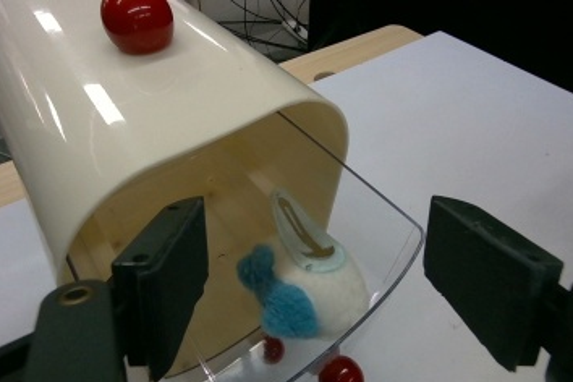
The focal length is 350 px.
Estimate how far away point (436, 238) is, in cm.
9.5
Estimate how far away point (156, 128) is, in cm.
10.9
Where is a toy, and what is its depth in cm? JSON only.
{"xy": [309, 295], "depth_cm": 15.2}
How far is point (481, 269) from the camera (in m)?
0.08
